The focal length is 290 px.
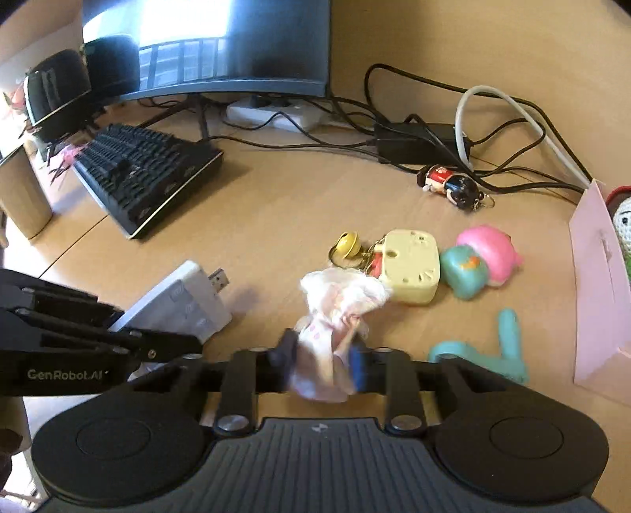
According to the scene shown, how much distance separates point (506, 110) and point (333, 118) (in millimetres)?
242

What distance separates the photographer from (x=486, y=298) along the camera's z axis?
7.65 inches

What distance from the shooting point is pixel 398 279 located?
0.593ft

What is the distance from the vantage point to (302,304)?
0.20m

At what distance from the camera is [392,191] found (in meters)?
0.28

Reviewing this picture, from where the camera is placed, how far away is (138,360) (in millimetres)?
122

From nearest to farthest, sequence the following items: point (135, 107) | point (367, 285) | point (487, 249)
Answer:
point (367, 285) → point (487, 249) → point (135, 107)

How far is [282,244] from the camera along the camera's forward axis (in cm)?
24.5

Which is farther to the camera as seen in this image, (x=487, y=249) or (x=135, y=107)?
(x=135, y=107)

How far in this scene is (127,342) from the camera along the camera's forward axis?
117 millimetres

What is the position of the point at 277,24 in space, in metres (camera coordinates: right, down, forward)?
(-0.043, -0.248, 0.221)

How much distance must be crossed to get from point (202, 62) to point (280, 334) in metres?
0.37

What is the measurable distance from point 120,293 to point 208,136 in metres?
0.30

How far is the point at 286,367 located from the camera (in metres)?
0.10

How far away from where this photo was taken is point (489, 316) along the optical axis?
184mm

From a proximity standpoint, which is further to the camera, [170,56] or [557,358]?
[170,56]

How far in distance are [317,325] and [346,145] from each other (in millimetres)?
278

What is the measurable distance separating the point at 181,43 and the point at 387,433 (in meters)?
0.49

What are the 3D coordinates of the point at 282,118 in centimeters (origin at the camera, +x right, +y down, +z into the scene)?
(-5.6, -22.5, 39.8)

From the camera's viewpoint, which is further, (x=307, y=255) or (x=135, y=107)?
(x=135, y=107)

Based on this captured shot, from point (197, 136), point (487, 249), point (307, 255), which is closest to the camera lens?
point (487, 249)

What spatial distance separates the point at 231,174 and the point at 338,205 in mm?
146

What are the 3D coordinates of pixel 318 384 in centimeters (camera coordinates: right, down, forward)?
(-0.1, 4.8, 12.1)
